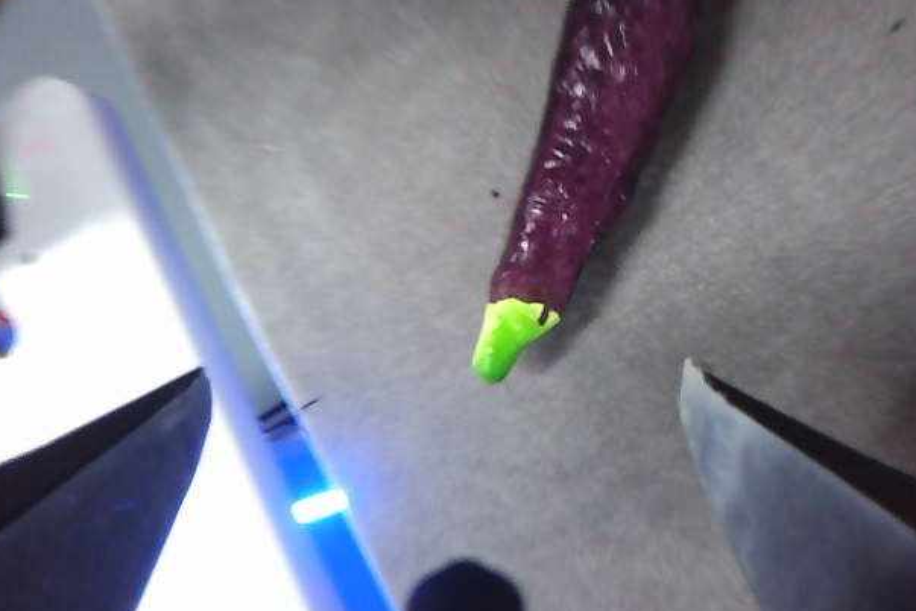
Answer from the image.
**Question:** How far sideways must you move the gripper to be aligned with the eggplant located at <634, 8>, in cm? Don't use digits.
**Answer:** Six centimetres to the right.

**Question:** Tool tip moves 20 centimetres along its heading. Still short of the eggplant located at <634, 8> afterwards?
**Answer:** No.

